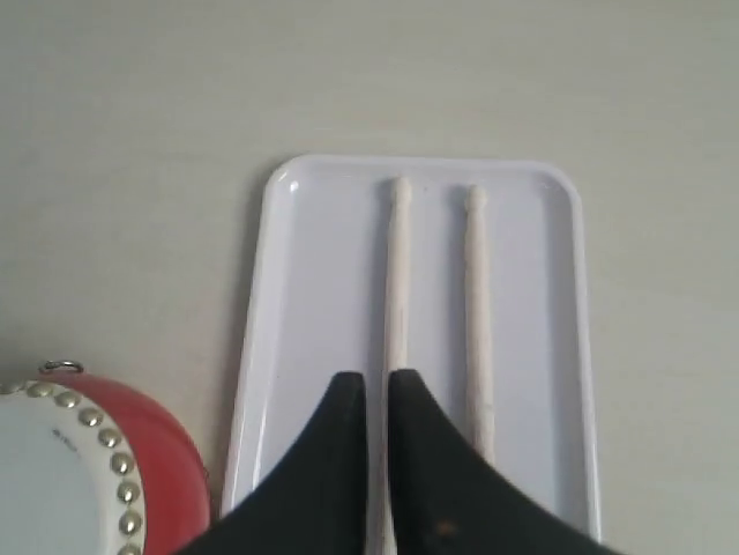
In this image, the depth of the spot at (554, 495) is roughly 12.0 inches.
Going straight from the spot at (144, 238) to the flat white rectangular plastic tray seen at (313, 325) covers 4.8 inches.
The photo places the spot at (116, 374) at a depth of 13.2 inches.
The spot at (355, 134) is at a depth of 14.8 inches.
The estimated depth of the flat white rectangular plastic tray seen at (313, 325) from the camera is 13.4 inches.
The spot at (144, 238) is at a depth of 14.2 inches.
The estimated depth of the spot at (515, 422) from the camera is 12.5 inches.
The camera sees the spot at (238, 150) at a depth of 14.8 inches.
